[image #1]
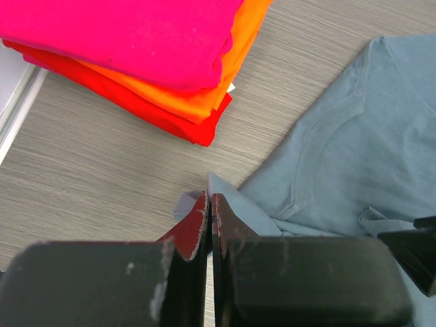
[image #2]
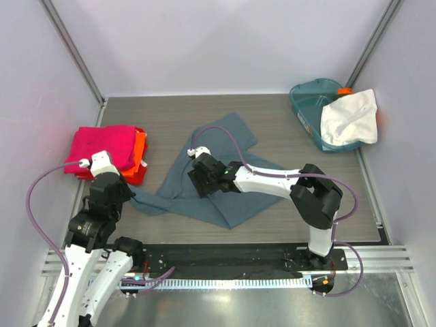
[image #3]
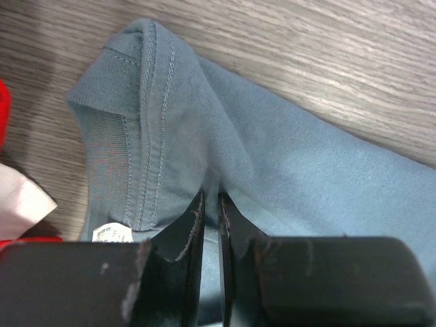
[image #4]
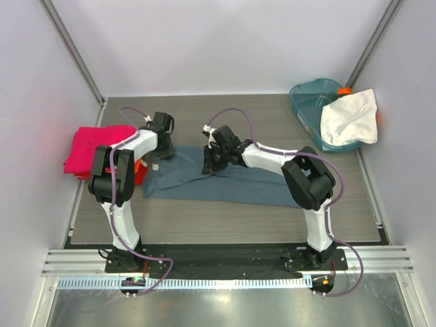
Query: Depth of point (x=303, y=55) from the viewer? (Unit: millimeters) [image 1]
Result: about 416 millimeters
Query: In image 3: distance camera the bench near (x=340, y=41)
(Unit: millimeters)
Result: about 123 millimeters
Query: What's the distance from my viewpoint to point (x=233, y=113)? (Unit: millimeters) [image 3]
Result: about 137 millimeters
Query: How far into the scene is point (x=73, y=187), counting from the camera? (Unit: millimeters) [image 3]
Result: about 147 millimeters
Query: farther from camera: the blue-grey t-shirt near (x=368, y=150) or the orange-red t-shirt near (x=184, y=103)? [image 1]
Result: the blue-grey t-shirt
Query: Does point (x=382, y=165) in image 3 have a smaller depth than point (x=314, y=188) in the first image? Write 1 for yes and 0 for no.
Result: 1
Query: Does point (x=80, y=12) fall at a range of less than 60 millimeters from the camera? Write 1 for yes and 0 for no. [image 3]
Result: 0
